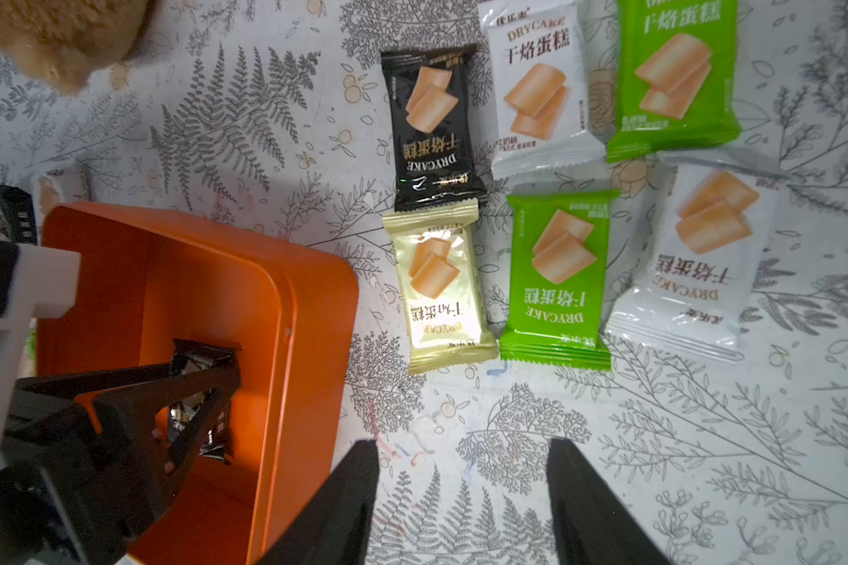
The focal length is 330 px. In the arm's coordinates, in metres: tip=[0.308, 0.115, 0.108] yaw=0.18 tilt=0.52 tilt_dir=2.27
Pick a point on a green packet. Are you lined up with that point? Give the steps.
Green packet: pixel (676, 7)
Spot straight below the gripper: (510, 364)
Offset right in the picture ≈ 0.072 m
Offset up in the picture ≈ 0.155 m
Picture right, in the arm's axes = (cos(yaw), sin(yaw)) = (cos(0.18), sin(0.18)) = (0.984, 0.179)
Picture up, in the arm's axes = (-sin(yaw), cos(yaw)) = (-0.179, 0.984)
Move = offset right × picture right + offset up × picture up = 0.072 × (0.984, 0.179) + 0.155 × (-0.179, 0.984) = (0.043, 0.165) m
New position = tip + move = (0.308, 0.115) + (0.043, 0.165) = (0.351, 0.280) m
Length of the move = √(0.043² + 0.165²) = 0.171 m
Lined up (within 0.02 m)? 0.171 ≥ 0.02, so no
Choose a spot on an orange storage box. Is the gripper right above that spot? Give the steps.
Orange storage box: pixel (181, 275)
Spot straight below the gripper: (510, 364)
Offset right in the picture ≈ -0.243 m
Offset up in the picture ≈ 0.042 m
Picture right, in the arm's axes = (cos(yaw), sin(yaw)) = (cos(0.18), sin(0.18)) = (0.984, 0.179)
Picture up, in the arm's axes = (-sin(yaw), cos(yaw)) = (-0.179, 0.984)
Move = offset right × picture right + offset up × picture up = -0.243 × (0.984, 0.179) + 0.042 × (-0.179, 0.984) = (-0.247, -0.002) m
New position = tip + move = (0.308, 0.115) + (-0.247, -0.002) = (0.061, 0.113) m
Length of the move = √((-0.247)² + (-0.002)²) = 0.247 m
Lined up (within 0.02 m)? 0.247 ≥ 0.02, so no
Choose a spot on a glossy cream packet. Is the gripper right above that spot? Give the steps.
Glossy cream packet: pixel (439, 285)
Spot straight below the gripper: (510, 364)
Offset right in the picture ≈ -0.035 m
Offset up in the picture ≈ 0.041 m
Picture right, in the arm's axes = (cos(yaw), sin(yaw)) = (cos(0.18), sin(0.18)) = (0.984, 0.179)
Picture up, in the arm's axes = (-sin(yaw), cos(yaw)) = (-0.179, 0.984)
Move = offset right × picture right + offset up × picture up = -0.035 × (0.984, 0.179) + 0.041 × (-0.179, 0.984) = (-0.042, 0.034) m
New position = tip + move = (0.308, 0.115) + (-0.042, 0.034) = (0.266, 0.149) m
Length of the move = √((-0.042)² + 0.034²) = 0.054 m
Lined up (within 0.02 m)? 0.054 ≥ 0.02, so no
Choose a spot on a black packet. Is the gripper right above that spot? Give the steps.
Black packet: pixel (439, 178)
Spot straight below the gripper: (510, 364)
Offset right in the picture ≈ -0.036 m
Offset up in the picture ≈ 0.094 m
Picture right, in the arm's axes = (cos(yaw), sin(yaw)) = (cos(0.18), sin(0.18)) = (0.984, 0.179)
Picture up, in the arm's axes = (-sin(yaw), cos(yaw)) = (-0.179, 0.984)
Move = offset right × picture right + offset up × picture up = -0.036 × (0.984, 0.179) + 0.094 × (-0.179, 0.984) = (-0.052, 0.086) m
New position = tip + move = (0.308, 0.115) + (-0.052, 0.086) = (0.256, 0.201) m
Length of the move = √((-0.052)² + 0.086²) = 0.100 m
Lined up (within 0.02 m)? 0.100 ≥ 0.02, so no
